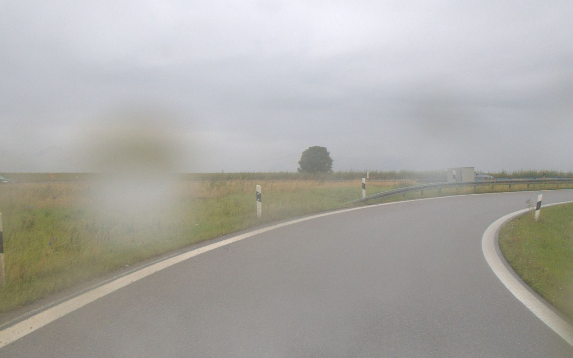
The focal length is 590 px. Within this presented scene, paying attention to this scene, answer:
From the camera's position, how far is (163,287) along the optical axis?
7.53 m

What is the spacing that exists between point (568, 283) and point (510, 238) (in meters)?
5.30

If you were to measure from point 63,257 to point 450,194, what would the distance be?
81.8ft

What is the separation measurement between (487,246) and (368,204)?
422 inches

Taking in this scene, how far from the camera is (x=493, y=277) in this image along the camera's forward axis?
30.1ft

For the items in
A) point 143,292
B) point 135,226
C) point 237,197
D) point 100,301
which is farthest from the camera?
point 237,197

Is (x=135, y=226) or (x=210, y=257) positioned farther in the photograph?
(x=135, y=226)

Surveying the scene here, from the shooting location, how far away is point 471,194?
3103cm

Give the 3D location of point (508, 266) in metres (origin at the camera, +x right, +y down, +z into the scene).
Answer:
(3.87, 1.45, 10.25)

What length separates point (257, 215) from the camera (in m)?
16.9

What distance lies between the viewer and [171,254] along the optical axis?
408 inches

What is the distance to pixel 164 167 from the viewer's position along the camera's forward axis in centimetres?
5615

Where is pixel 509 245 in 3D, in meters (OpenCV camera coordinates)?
(4.86, 1.37, 12.84)

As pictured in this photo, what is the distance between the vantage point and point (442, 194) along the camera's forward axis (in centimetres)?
3107

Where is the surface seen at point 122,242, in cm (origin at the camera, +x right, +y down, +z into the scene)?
(-317, 116, 1130)

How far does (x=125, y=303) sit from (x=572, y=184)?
40.8 metres

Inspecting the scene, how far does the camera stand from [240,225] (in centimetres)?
1485

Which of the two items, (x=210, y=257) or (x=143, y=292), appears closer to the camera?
(x=143, y=292)

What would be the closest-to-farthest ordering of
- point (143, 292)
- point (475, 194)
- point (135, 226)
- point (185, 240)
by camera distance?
point (143, 292), point (185, 240), point (135, 226), point (475, 194)

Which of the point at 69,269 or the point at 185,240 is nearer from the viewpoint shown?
the point at 69,269

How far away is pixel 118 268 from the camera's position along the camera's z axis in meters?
8.69

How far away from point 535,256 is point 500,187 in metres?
26.7

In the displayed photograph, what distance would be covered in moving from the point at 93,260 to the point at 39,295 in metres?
1.84
